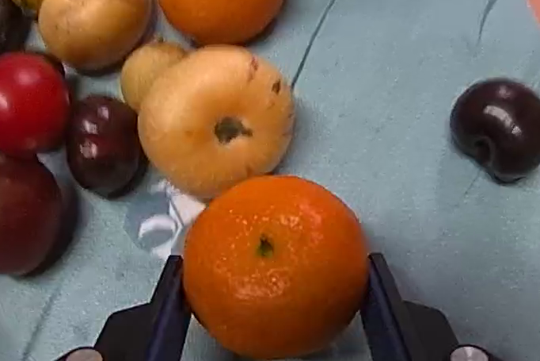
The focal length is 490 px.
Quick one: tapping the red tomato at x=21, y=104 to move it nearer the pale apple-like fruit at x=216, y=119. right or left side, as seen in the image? left
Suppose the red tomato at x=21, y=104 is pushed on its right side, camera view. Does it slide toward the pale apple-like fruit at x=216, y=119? no
